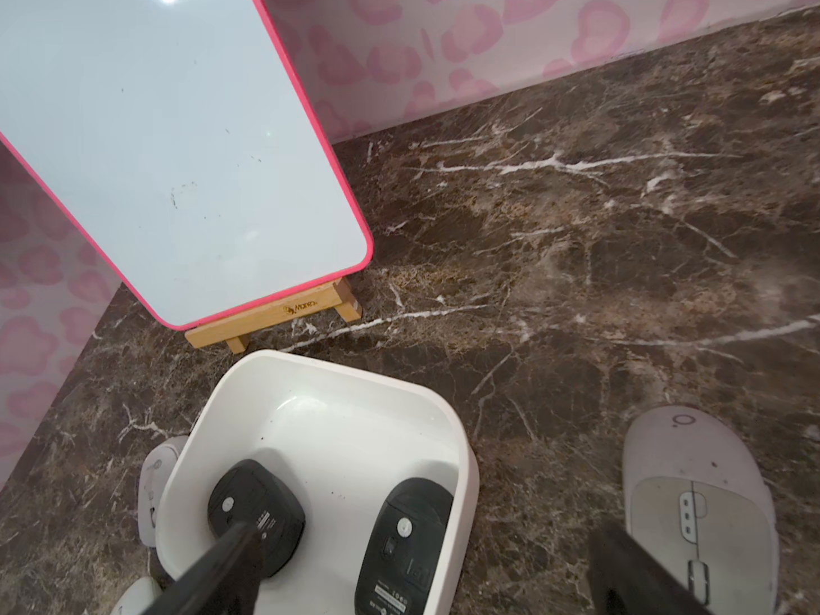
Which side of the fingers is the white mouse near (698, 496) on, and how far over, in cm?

13.8 cm to the right

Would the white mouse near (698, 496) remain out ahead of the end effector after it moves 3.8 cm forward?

yes

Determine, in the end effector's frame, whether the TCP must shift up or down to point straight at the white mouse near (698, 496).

down

